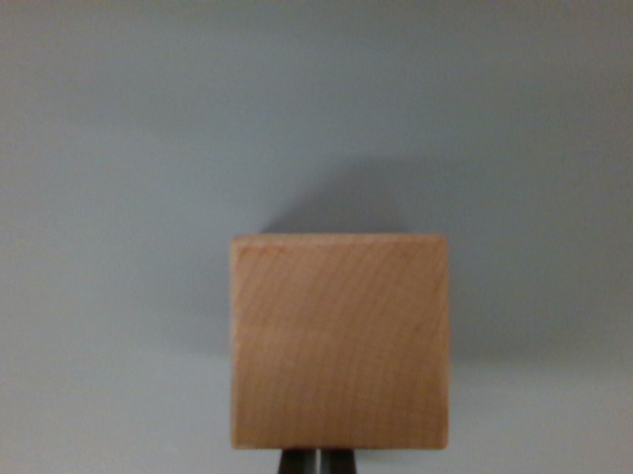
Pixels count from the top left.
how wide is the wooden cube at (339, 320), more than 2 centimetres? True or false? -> true
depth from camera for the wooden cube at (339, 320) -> It's 4.6 inches away.
